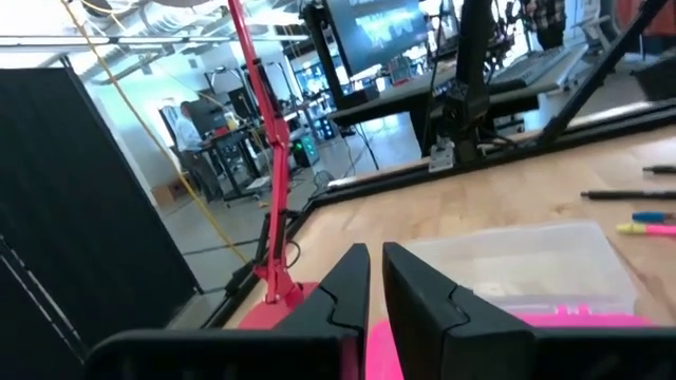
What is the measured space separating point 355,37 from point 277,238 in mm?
1022

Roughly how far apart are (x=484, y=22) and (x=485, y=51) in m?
0.05

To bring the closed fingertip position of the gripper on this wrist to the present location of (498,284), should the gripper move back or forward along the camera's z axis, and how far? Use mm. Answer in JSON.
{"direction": "forward", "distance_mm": 269}

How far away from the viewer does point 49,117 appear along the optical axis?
197.8 centimetres

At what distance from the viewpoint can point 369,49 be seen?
1293 millimetres

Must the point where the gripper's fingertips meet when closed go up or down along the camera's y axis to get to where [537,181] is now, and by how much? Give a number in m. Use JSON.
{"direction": "up", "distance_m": 0.040}

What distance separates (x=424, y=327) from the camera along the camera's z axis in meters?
0.07

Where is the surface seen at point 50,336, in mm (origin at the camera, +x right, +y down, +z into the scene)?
(-1506, 740, 1756)

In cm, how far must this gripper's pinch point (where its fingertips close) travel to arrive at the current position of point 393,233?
48.6

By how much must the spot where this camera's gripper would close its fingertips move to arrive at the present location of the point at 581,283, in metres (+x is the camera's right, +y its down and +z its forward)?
(0.225, 0.069, 0.222)

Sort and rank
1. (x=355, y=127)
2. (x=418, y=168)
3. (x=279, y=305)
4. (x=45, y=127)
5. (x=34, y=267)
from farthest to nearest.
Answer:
(x=45, y=127), (x=34, y=267), (x=355, y=127), (x=418, y=168), (x=279, y=305)

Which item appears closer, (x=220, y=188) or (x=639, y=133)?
(x=639, y=133)

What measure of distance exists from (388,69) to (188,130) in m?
4.19

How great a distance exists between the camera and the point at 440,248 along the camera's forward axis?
460mm

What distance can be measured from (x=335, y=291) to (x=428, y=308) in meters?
0.02

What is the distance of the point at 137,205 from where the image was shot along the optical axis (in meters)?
2.42

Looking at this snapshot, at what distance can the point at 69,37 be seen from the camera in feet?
12.01

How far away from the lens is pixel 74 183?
2.03m

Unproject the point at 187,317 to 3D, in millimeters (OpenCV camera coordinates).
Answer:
(-1127, 910, 2500)

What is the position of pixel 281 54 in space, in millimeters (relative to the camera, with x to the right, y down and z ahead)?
(-837, -1969, 4824)

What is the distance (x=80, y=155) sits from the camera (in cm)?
211.0

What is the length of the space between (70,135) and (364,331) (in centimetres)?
263.3

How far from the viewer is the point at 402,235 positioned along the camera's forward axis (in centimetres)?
56.6

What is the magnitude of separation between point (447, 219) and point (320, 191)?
414 millimetres

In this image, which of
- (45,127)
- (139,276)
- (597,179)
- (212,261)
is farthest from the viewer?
(212,261)

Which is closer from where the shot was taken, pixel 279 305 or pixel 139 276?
pixel 279 305

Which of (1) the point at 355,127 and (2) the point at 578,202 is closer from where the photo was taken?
(2) the point at 578,202
